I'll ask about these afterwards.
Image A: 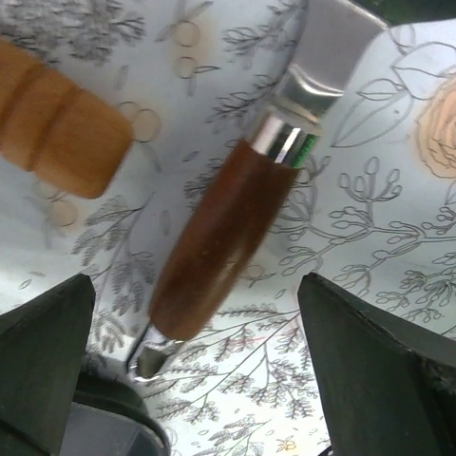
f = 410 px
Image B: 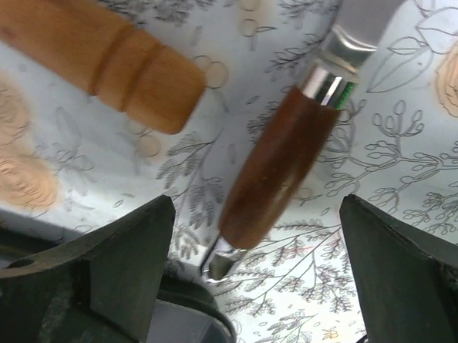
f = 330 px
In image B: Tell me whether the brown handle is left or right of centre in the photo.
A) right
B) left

B

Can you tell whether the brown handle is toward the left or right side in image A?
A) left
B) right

A

